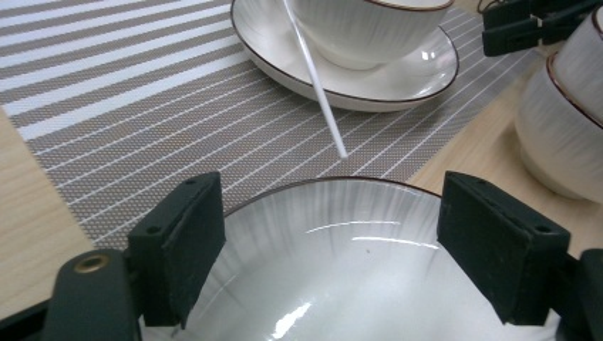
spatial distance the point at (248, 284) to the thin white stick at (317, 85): 4.5in
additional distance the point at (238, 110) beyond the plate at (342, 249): 2.6in
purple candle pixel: Not found
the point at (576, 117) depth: 6.7in
